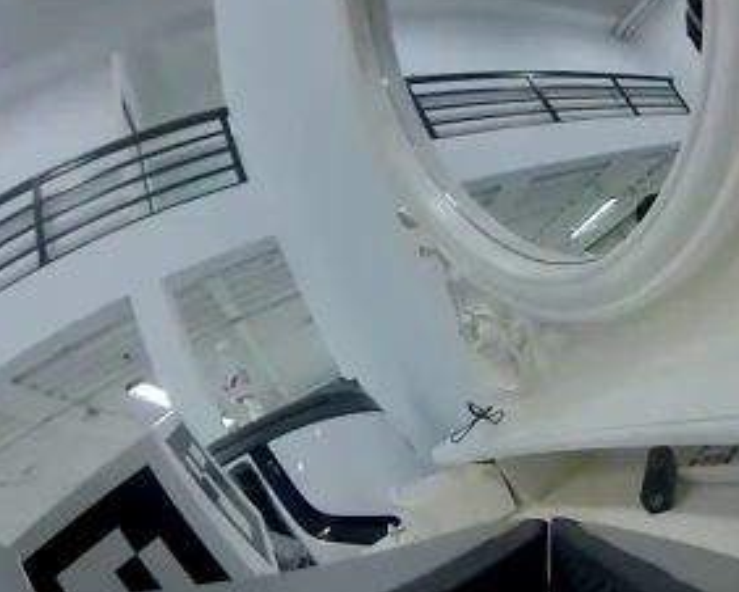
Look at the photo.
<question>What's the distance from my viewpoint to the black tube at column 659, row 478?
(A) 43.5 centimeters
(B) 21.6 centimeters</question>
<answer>(B) 21.6 centimeters</answer>
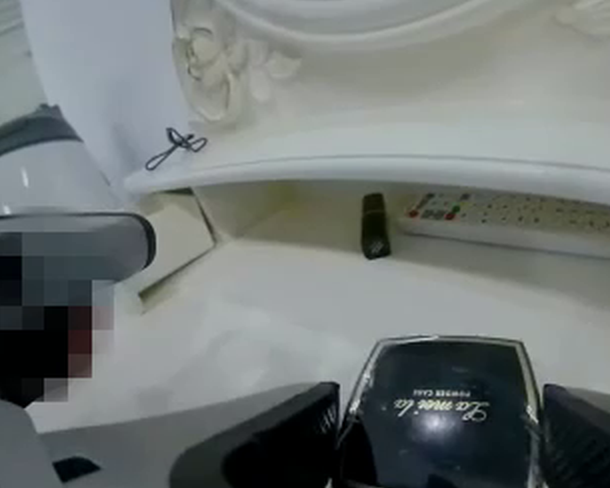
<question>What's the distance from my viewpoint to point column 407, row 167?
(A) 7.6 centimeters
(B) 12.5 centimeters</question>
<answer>(B) 12.5 centimeters</answer>
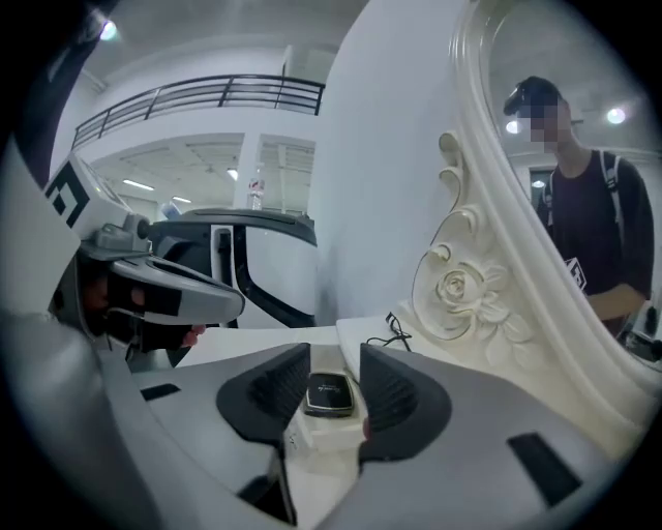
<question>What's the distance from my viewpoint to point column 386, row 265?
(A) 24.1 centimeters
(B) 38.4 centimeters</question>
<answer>(B) 38.4 centimeters</answer>
